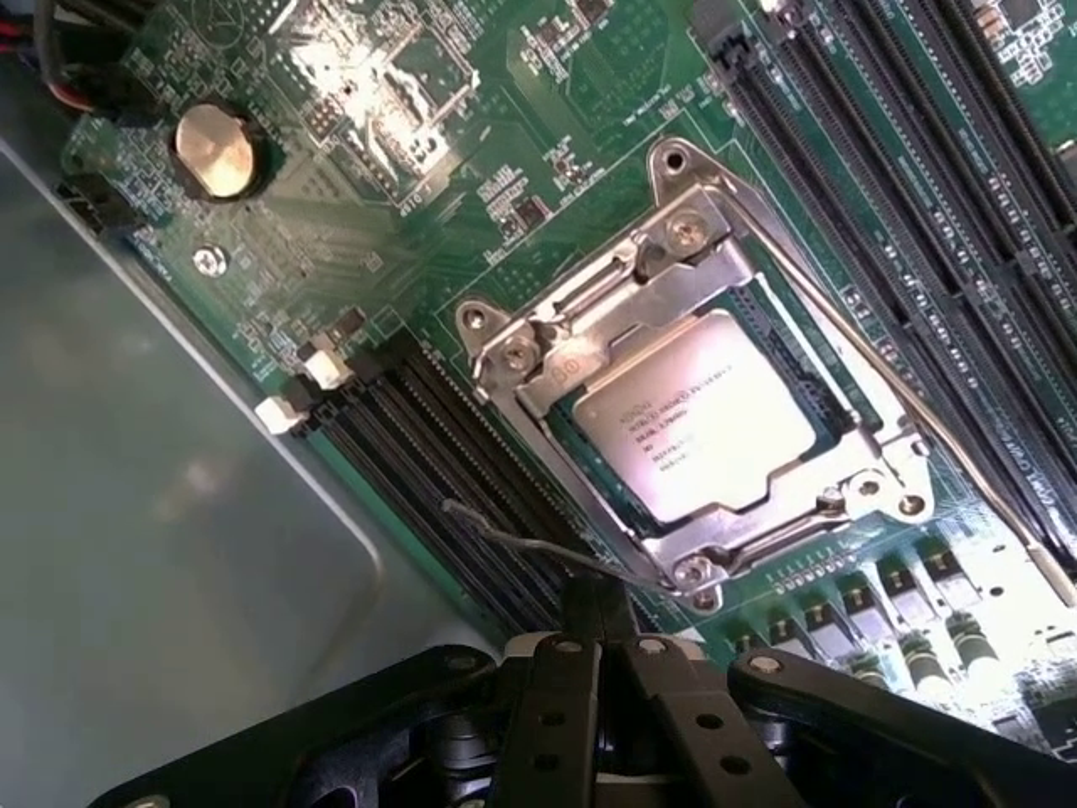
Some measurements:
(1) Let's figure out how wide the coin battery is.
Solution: approx. 2.0 cm
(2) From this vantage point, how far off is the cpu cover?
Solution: approx. 14.9 cm
